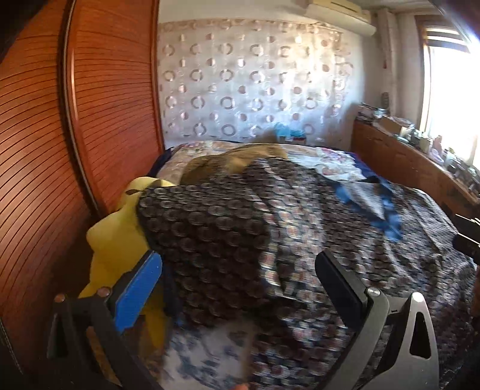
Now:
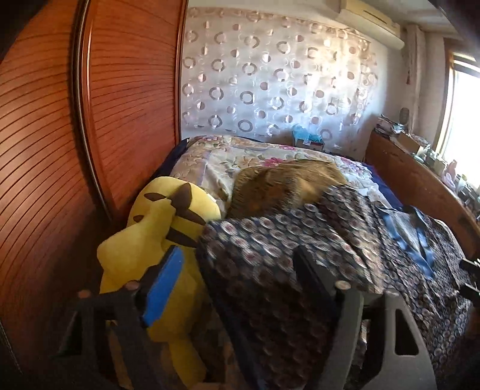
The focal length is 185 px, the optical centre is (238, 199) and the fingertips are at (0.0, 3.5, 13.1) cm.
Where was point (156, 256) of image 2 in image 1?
[132, 238]
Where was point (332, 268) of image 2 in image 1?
[228, 211]
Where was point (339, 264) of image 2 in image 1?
[237, 208]
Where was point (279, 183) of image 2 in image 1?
[214, 162]
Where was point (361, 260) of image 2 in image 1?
[266, 207]
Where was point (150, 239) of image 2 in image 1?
[125, 223]
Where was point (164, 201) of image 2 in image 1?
[138, 193]
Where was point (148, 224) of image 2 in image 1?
[124, 211]
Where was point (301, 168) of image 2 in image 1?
[240, 151]
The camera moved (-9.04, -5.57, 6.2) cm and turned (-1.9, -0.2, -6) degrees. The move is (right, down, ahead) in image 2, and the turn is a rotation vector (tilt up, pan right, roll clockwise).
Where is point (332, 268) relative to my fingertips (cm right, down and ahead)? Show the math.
Match in image 1: (228, 211)
Lens distortion: too large to triangulate
Depth ≈ 13.7 cm
Right of the camera ≈ 8.1 cm
Down from the camera ≈ 6.0 cm
From the fingertips = (right, down, depth) - fingertips = (8.1, 6.0, 13.7) - (0.0, 3.5, 13.1) = (8.1, 2.5, 0.6) cm
If I closed now, would that point be between the fingertips? no
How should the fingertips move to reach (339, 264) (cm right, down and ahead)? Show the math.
Match in image 1: (237, 208)
Lens distortion: too large to triangulate
Depth ≈ 14.0 cm
Right of the camera ≈ 9.1 cm
Down from the camera ≈ 5.8 cm
From the fingertips = (right, down, depth) - fingertips = (9.1, 5.8, 14.0) - (0.0, 3.5, 13.1) = (9.1, 2.3, 0.9) cm
If I closed now, would that point be between the fingertips? no
